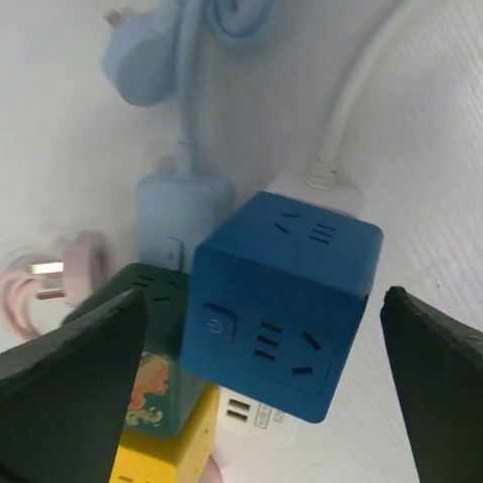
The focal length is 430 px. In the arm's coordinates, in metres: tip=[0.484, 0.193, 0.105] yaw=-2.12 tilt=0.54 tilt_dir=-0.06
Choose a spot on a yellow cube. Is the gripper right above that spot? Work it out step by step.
Yellow cube: at (155, 460)
Going straight down, the gripper lands at: (260, 296)
Error right in the picture ~ -0.052 m
Error up in the picture ~ -0.097 m
Picture right, in the arm's axes = (cos(yaw), sin(yaw)) = (cos(-2.12), sin(-2.12)) = (-0.522, -0.853)
Picture up, in the arm's axes = (-sin(yaw), cos(yaw)) = (0.853, -0.522)
Move = error right * picture right + error up * picture up = -0.052 * (-0.522, -0.853) + (-0.097) * (0.853, -0.522) = (-0.056, 0.095) m
Goal = tip + move = (0.484, 0.193) + (-0.056, 0.095) = (0.428, 0.288) m
Distance to move = sqrt((-0.056)**2 + 0.095**2) = 0.110 m
Lined up (within 0.02 m)? 0.110 >= 0.02, so no
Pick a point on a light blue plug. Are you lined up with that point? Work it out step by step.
Light blue plug: at (140, 57)
Going straight down, the gripper lands at: (260, 296)
Error right in the picture ~ -0.070 m
Error up in the picture ~ 0.076 m
Picture right, in the arm's axes = (cos(yaw), sin(yaw)) = (cos(-2.12), sin(-2.12)) = (-0.522, -0.853)
Picture up, in the arm's axes = (-sin(yaw), cos(yaw)) = (0.853, -0.522)
Move = error right * picture right + error up * picture up = -0.070 * (-0.522, -0.853) + 0.076 * (0.853, -0.522) = (0.101, 0.020) m
Goal = tip + move = (0.484, 0.193) + (0.101, 0.020) = (0.585, 0.213) m
Distance to move = sqrt(0.101**2 + 0.020**2) = 0.103 m
Lined up (within 0.02 m)? 0.103 >= 0.02, so no
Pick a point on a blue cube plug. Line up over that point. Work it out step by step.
Blue cube plug: at (289, 257)
Going straight down, the gripper lands at: (260, 296)
Error right in the picture ~ 0.009 m
Error up in the picture ~ 0.016 m
Picture right, in the arm's axes = (cos(yaw), sin(yaw)) = (cos(-2.12), sin(-2.12)) = (-0.522, -0.853)
Picture up, in the arm's axes = (-sin(yaw), cos(yaw)) = (0.853, -0.522)
Move = error right * picture right + error up * picture up = 0.009 * (-0.522, -0.853) + 0.016 * (0.853, -0.522) = (0.009, -0.016) m
Goal = tip + move = (0.484, 0.193) + (0.009, -0.016) = (0.493, 0.177) m
Distance to move = sqrt(0.009**2 + (-0.016)**2) = 0.018 m
Lined up before moving (within 0.02 m)? 0.018 < 0.02, so yes
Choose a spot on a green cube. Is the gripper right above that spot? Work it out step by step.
Green cube: at (167, 387)
Going straight down, the gripper lands at: (260, 296)
Error right in the picture ~ -0.040 m
Error up in the picture ~ -0.049 m
Picture right, in the arm's axes = (cos(yaw), sin(yaw)) = (cos(-2.12), sin(-2.12)) = (-0.522, -0.853)
Picture up, in the arm's axes = (-sin(yaw), cos(yaw)) = (0.853, -0.522)
Move = error right * picture right + error up * picture up = -0.040 * (-0.522, -0.853) + (-0.049) * (0.853, -0.522) = (-0.021, 0.060) m
Goal = tip + move = (0.484, 0.193) + (-0.021, 0.060) = (0.463, 0.253) m
Distance to move = sqrt((-0.021)**2 + 0.060**2) = 0.064 m
Lined up (within 0.02 m)? 0.064 >= 0.02, so no
